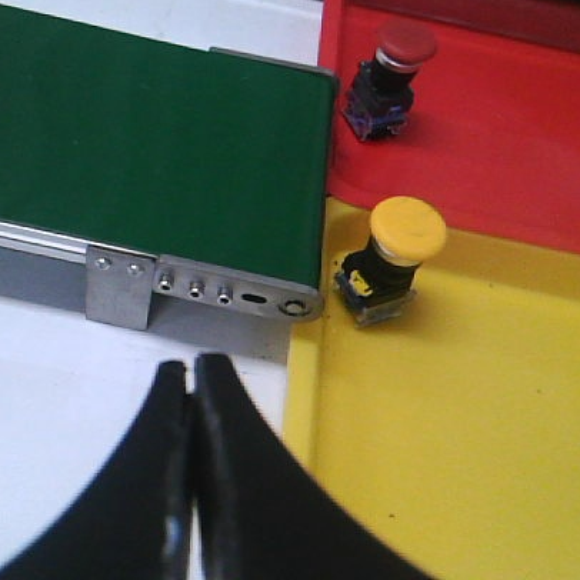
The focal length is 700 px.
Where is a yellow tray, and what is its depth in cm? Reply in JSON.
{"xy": [495, 466], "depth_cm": 35.5}
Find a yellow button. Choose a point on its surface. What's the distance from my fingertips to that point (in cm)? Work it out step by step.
Where the fingertips would meet: pixel (208, 413), depth ≈ 11.7 cm
Yellow button: pixel (397, 250), depth ≈ 33.9 cm
Ahead = object depth - fingertip depth = 33.9 - 11.7 = 22.2 cm
Right of the fingertips ≈ 9.7 cm
Down from the fingertips ≈ -1.7 cm
Straight-line distance = √(ahead² + right² + down²) = √(22.2² + 9.7² + (-1.7)²) = 24.3 cm
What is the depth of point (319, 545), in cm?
6.5
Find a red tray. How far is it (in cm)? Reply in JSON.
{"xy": [537, 123], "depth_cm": 51.1}
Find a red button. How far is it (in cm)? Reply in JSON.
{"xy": [395, 62], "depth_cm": 43.1}
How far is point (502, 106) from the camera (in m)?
0.519
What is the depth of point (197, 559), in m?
0.097
